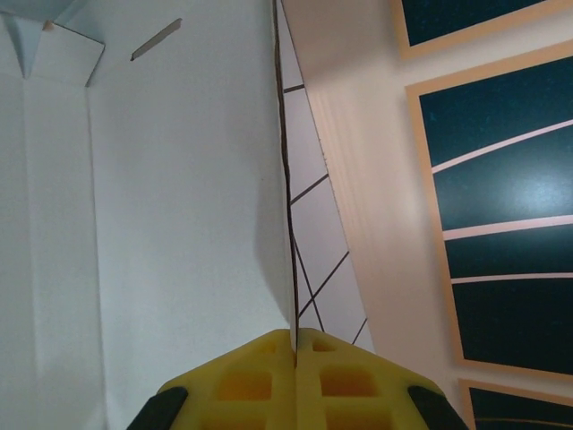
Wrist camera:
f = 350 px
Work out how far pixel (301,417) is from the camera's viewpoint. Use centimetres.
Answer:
5.5cm.
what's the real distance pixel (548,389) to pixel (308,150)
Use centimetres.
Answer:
36.3cm.
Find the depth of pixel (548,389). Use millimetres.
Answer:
378mm.
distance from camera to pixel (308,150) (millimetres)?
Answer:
371mm.
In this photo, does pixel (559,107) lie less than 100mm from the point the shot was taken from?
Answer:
No.
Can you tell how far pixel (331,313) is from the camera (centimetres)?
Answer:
39.0cm.
